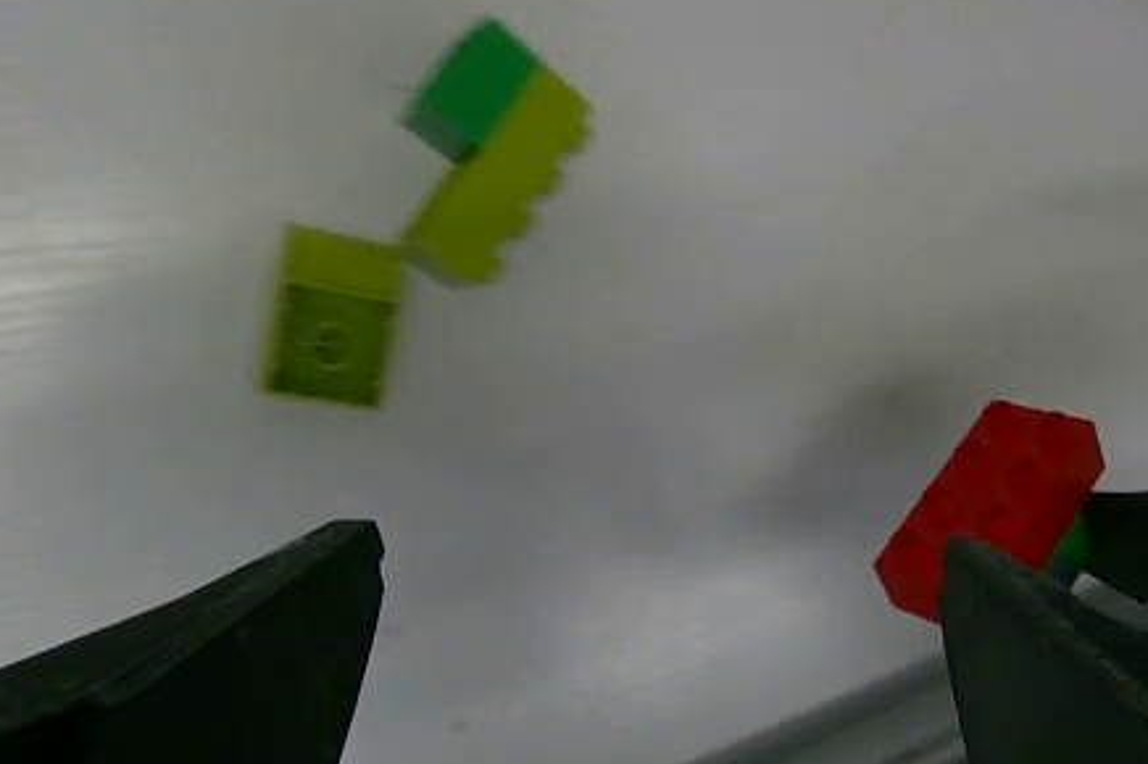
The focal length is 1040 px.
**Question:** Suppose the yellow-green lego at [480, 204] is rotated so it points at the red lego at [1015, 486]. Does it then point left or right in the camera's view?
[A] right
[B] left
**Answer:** A

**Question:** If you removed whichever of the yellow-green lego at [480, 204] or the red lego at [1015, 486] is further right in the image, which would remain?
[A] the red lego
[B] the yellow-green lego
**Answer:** B

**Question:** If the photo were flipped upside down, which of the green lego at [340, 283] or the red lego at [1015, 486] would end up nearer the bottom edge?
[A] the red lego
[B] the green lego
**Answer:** B

